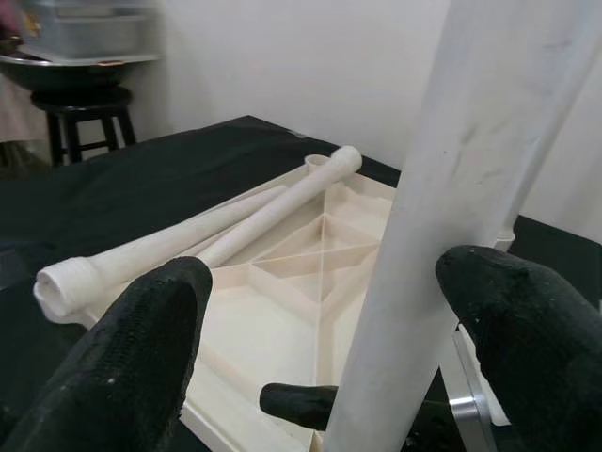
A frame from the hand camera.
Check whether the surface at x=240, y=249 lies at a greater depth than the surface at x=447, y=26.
Yes

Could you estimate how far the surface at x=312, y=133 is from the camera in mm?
894 mm

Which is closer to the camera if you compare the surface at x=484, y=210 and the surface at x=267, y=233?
The surface at x=484, y=210

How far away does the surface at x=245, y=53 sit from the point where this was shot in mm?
874 mm

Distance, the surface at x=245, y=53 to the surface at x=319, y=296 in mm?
692 mm

